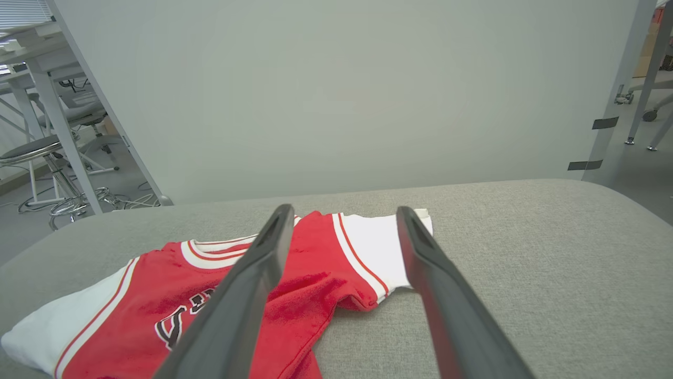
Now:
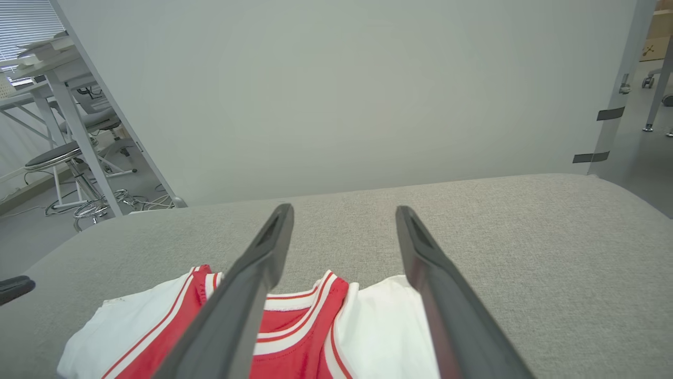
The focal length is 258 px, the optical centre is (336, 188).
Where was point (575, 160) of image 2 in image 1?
[570, 167]
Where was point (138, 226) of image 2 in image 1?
[124, 223]
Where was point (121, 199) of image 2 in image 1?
[101, 197]
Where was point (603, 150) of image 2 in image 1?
[597, 159]
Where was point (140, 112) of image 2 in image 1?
[128, 105]
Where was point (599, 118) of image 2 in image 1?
[594, 127]
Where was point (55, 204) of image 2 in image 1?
[30, 201]
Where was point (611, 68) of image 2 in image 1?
[607, 79]
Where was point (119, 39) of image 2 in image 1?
[111, 26]
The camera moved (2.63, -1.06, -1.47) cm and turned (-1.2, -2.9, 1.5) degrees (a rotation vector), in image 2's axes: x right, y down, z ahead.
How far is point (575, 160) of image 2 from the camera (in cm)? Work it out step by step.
Match in image 1: (570, 167)
Lens distortion: too large to triangulate
Depth: about 54.2 cm
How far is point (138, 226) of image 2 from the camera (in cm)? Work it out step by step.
Match in image 1: (124, 223)
Lens distortion: small
With the camera's turn undone = (124, 223) rotated by (1.2, 2.9, -1.5) degrees = (146, 221)
Shift in x = 146 - 138 = 8 px, too small to triangulate
Depth: about 52.5 cm
